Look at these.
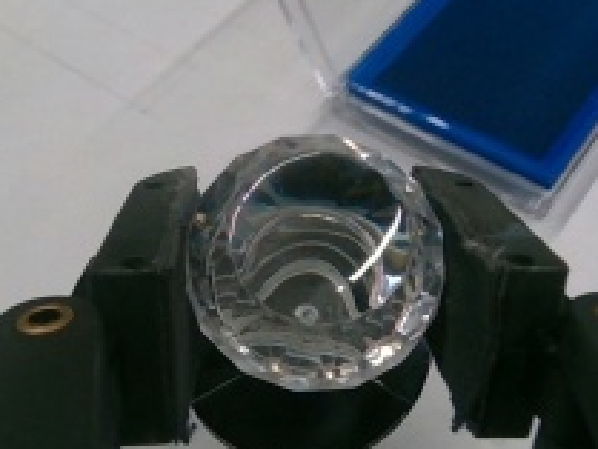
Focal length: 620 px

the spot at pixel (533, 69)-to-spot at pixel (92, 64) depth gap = 0.05 m
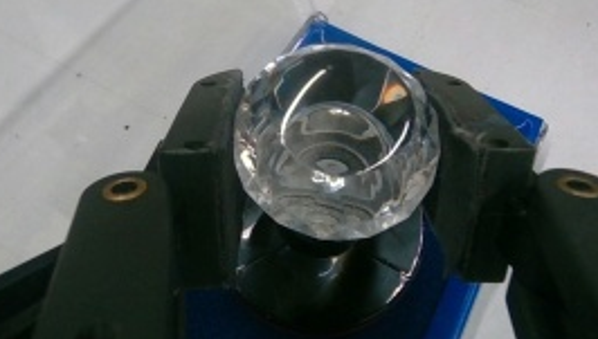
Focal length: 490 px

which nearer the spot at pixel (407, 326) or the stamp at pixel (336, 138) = the stamp at pixel (336, 138)
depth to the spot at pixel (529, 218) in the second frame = 0.08 m
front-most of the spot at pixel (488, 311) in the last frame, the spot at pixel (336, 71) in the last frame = the spot at pixel (336, 71) in the last frame
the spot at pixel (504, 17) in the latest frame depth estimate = 0.19 m
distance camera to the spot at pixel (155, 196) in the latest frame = 0.08 m
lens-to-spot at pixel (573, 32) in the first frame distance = 0.24 m
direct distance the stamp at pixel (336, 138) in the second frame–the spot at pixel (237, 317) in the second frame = 0.06 m
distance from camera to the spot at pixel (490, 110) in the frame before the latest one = 0.22 m
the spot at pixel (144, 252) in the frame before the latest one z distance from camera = 0.08 m
